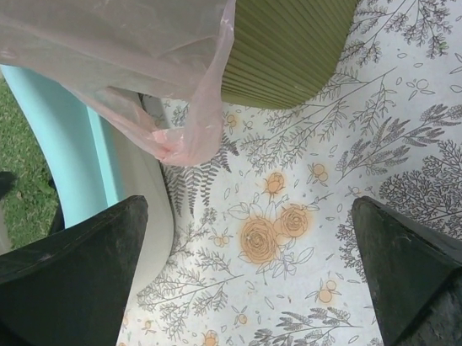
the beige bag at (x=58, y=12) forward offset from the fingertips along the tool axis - 2.3 cm
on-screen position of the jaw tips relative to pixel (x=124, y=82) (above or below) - Below
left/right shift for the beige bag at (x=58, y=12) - Left 5.8 cm
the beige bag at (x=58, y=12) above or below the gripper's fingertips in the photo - Above
